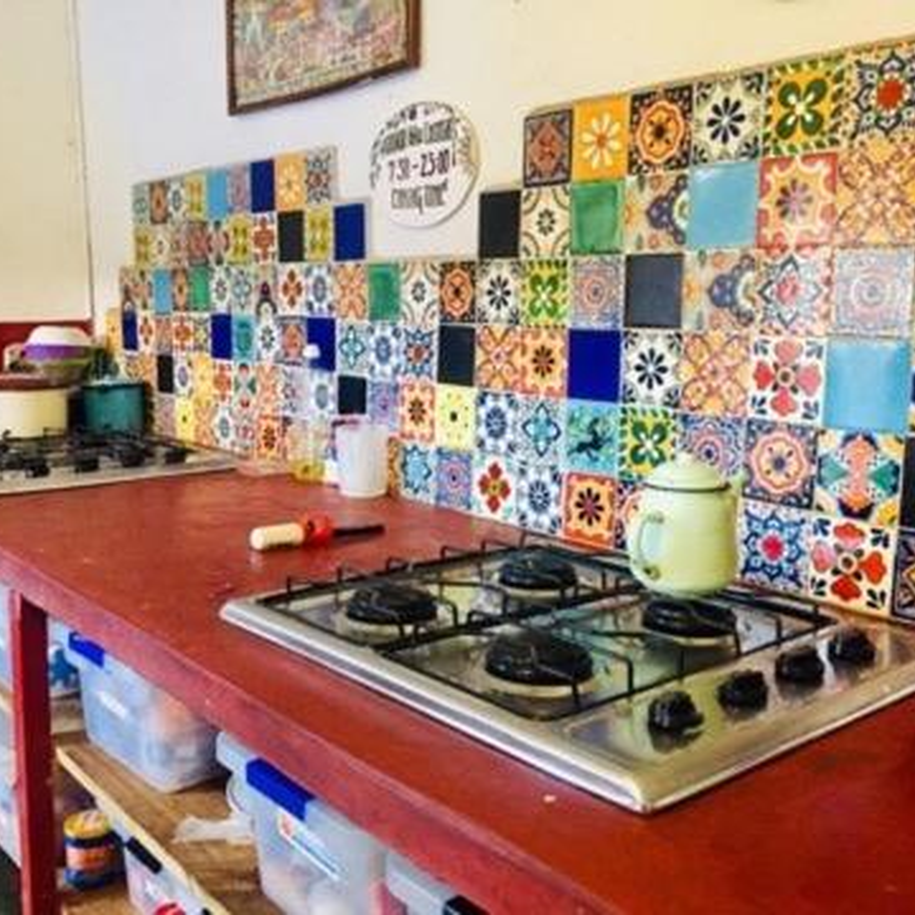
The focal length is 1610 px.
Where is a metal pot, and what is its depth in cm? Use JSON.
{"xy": [19, 407], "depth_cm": 338.9}
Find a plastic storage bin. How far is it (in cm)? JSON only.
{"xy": [141, 723], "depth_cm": 243.4}
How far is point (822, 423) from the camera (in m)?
2.223
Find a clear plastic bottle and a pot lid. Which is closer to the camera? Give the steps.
Clear plastic bottle: pixel (308, 430), depth ≈ 308.7 cm
Pot lid: pixel (16, 382), depth ≈ 341.5 cm
Depths: 308.7 < 341.5
Closer: clear plastic bottle
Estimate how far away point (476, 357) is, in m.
2.674
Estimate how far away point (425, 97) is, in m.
2.744
